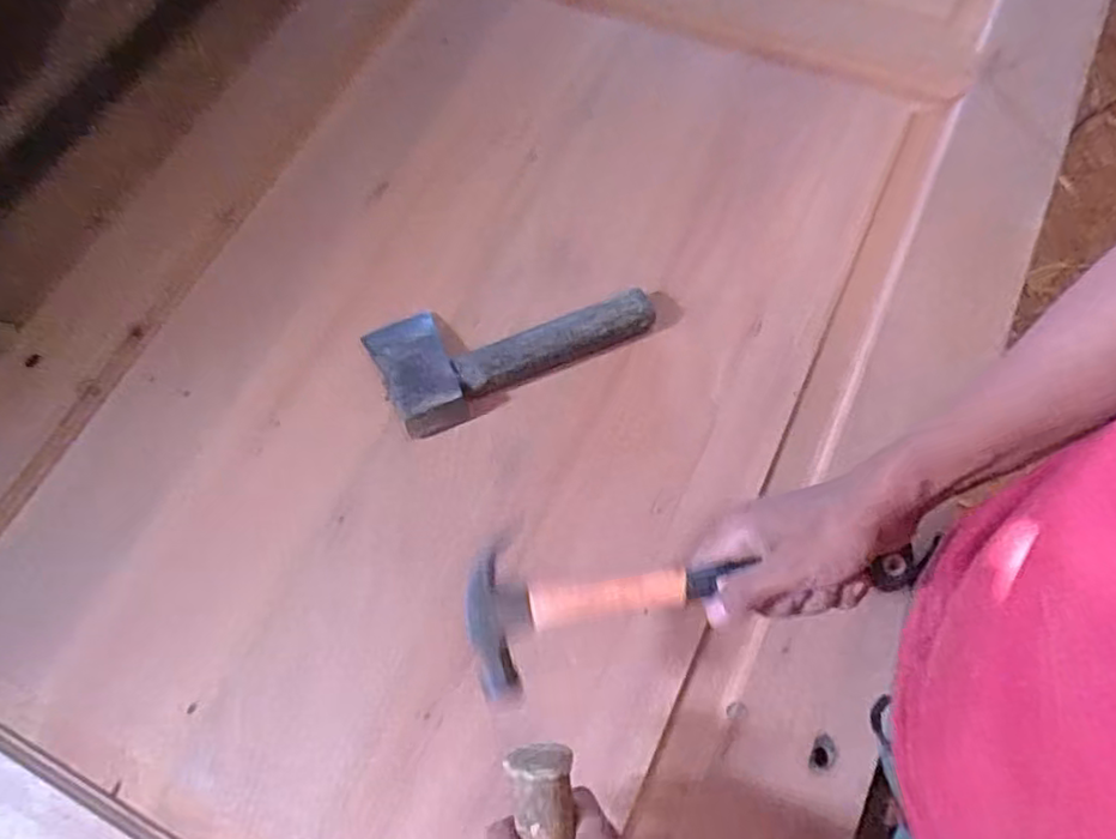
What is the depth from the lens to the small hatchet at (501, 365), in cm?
68.5
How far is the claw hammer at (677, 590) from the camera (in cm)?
47.5
